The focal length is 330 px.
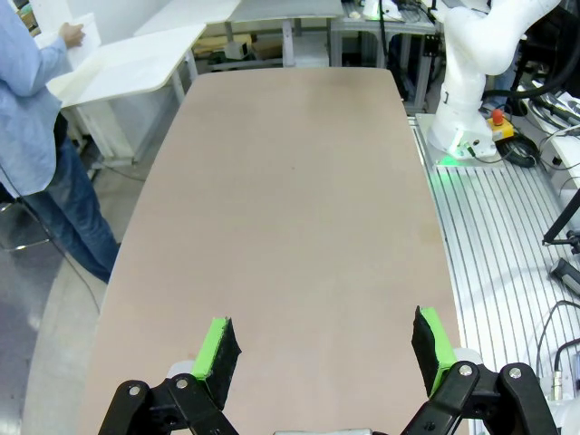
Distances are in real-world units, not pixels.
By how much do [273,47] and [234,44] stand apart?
33.0 cm

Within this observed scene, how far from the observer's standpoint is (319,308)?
493mm

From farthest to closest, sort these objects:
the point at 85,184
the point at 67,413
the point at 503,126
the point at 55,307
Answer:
the point at 55,307 → the point at 67,413 → the point at 85,184 → the point at 503,126

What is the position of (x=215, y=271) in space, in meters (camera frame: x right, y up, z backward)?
(-0.129, -0.081, -0.543)

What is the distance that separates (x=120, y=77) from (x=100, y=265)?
849 mm

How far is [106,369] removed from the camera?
0.444 m

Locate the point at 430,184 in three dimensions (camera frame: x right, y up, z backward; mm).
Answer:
(366, 103, -807)

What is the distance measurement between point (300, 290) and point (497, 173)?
0.706 metres

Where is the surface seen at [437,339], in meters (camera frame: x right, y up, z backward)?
(0.052, -0.041, -0.104)

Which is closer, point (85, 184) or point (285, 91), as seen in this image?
point (285, 91)

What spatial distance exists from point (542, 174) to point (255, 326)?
37.53 inches

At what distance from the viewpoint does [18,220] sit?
6.274ft

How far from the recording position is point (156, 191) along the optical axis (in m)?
0.669

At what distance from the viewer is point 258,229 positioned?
589 mm

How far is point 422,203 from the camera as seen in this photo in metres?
0.599

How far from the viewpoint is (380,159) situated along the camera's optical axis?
2.212 feet

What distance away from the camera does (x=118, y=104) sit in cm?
188.0

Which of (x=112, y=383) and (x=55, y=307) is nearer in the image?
(x=112, y=383)

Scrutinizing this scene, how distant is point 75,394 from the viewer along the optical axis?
120.6 centimetres

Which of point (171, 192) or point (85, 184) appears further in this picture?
point (85, 184)

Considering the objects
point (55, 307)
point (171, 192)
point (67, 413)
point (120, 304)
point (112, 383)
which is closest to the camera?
point (112, 383)

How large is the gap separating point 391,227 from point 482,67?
0.425 meters

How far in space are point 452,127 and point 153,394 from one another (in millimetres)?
920
